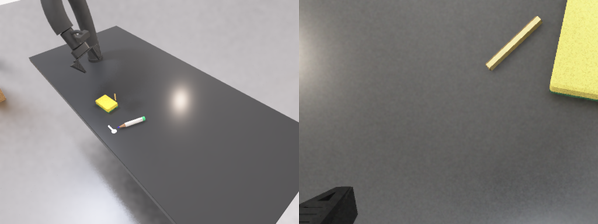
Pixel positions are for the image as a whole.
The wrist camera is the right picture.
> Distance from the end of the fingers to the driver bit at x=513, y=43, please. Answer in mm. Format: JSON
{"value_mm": 174}
